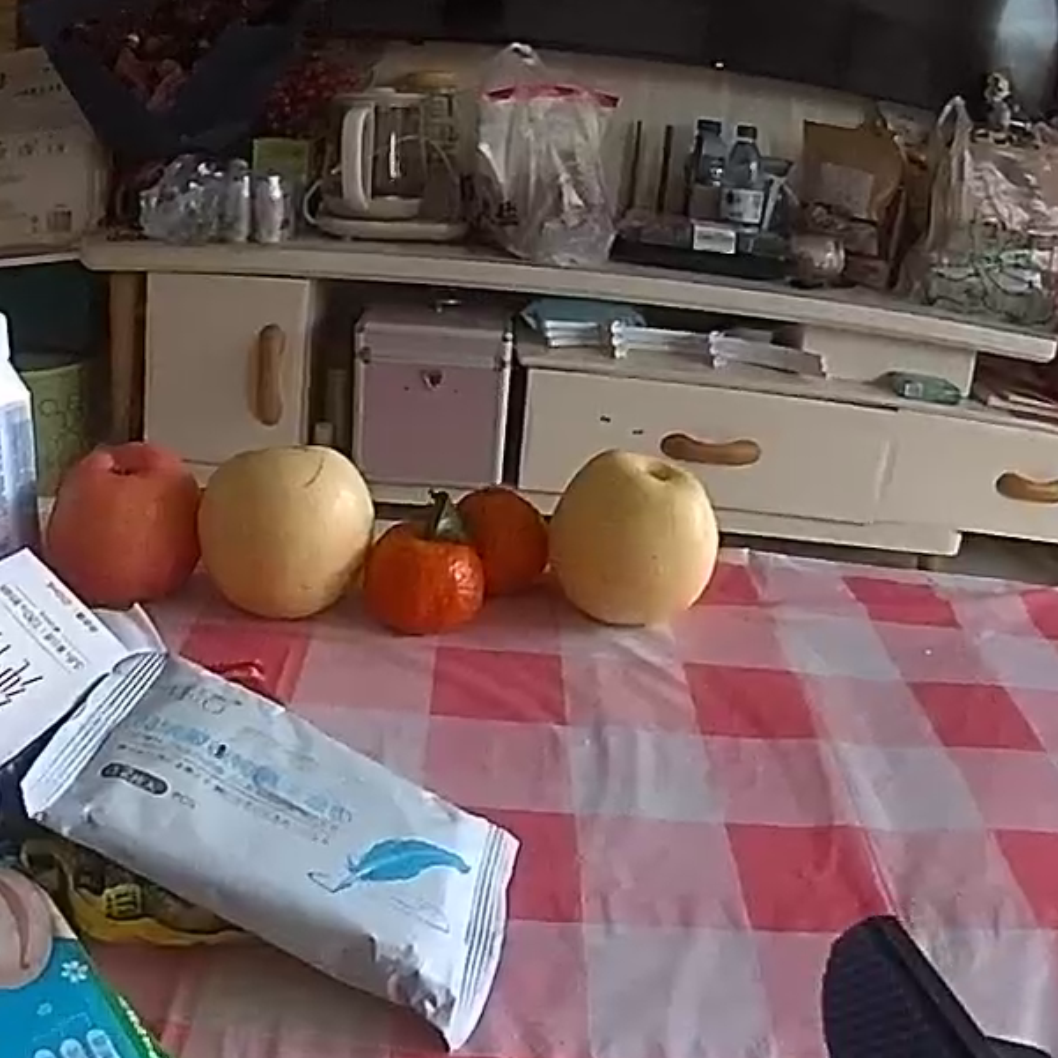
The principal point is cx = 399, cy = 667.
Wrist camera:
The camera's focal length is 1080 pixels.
Give the position of the wipes pack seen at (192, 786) in the camera frame (x forward, y left, z up), in centimeters.
(28.9, 5.3, -4.2)
